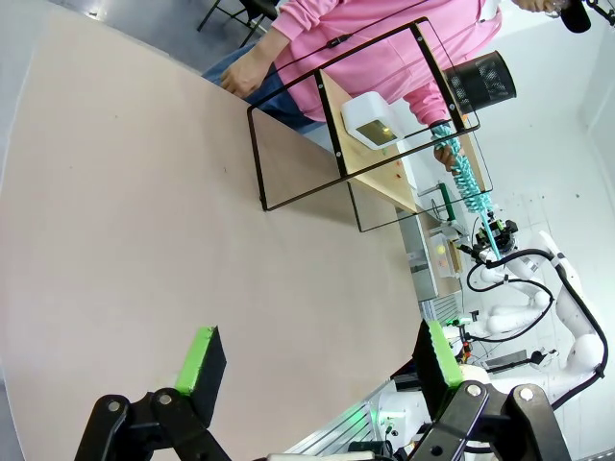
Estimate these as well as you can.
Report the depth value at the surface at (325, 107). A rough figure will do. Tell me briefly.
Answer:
It's about 0.50 meters away.
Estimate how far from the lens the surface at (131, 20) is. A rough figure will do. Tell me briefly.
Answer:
Somewhere near 1.31 meters.
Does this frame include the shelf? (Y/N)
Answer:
Y
